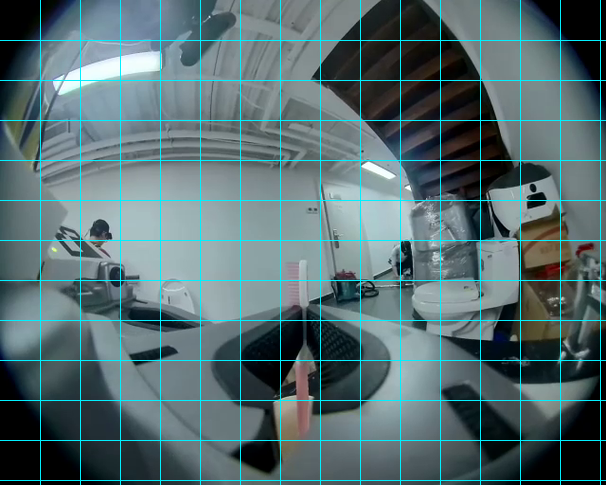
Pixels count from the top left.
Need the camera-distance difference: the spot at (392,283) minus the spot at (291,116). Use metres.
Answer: approximately 0.9m
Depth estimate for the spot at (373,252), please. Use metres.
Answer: approximately 3.1m
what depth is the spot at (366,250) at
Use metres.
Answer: approximately 3.0m
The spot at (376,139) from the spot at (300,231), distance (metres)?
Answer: approximately 2.0m
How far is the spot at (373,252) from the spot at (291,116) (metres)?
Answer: approximately 3.1m
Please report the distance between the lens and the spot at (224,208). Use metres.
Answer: approximately 1.8m
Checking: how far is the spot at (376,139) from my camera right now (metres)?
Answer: approximately 1.9m
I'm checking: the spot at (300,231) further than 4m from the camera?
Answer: no
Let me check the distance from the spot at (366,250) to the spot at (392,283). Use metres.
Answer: approximately 0.9m
